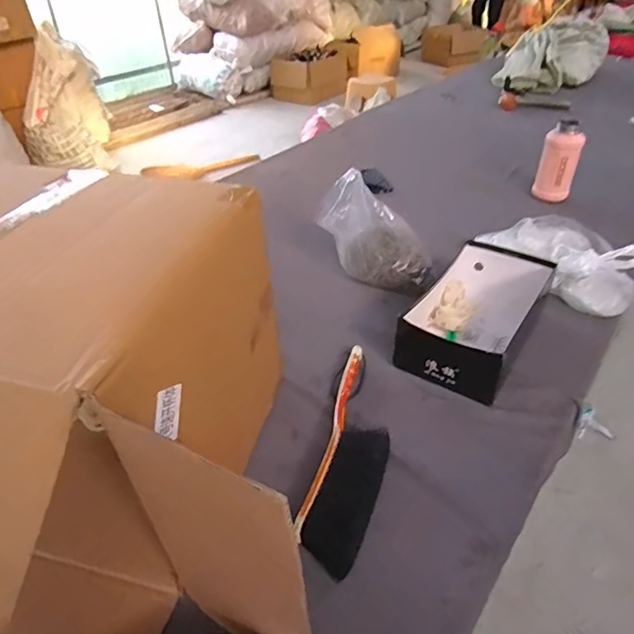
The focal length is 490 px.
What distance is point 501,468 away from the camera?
26.86 inches

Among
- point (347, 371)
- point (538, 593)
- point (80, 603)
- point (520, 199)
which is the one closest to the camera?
point (80, 603)

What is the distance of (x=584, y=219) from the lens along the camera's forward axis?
120.8 cm

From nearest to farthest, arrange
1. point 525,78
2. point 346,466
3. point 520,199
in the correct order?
1. point 346,466
2. point 520,199
3. point 525,78

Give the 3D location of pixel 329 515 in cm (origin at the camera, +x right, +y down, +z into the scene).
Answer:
(1.6, 24.2, 59.8)

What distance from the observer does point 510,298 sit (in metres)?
0.881

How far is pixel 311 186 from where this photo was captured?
4.818 feet

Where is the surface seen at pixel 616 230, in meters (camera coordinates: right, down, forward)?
(0.715, -0.208, 1.172)

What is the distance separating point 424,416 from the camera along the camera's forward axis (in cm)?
75.8

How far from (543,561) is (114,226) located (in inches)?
46.74

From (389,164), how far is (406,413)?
3.187ft

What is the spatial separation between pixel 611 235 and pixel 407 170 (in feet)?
1.949

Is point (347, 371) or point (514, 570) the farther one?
point (514, 570)

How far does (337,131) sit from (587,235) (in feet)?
2.904

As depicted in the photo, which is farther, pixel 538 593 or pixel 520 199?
pixel 520 199

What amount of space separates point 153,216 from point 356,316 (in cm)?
42.8

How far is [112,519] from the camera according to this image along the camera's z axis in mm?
553

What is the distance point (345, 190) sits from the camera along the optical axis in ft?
3.048

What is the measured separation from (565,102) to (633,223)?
85.2 cm

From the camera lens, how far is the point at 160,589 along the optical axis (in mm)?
547

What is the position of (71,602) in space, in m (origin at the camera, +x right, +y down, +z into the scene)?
(-0.262, 0.304, 0.522)

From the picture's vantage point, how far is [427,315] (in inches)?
35.11

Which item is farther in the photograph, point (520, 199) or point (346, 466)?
point (520, 199)
